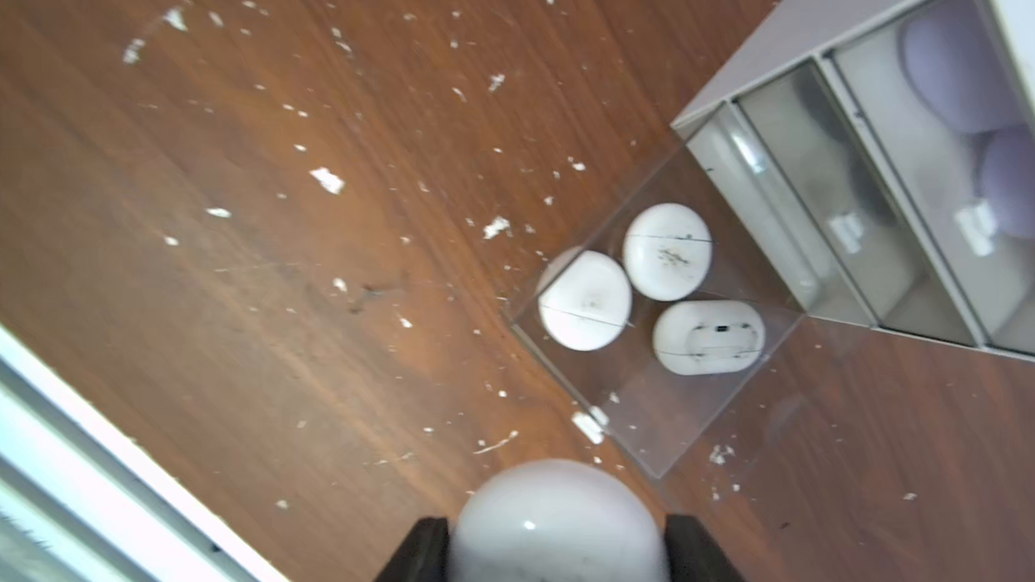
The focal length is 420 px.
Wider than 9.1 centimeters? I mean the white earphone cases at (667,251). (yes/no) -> No.
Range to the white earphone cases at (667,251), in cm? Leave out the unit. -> 23
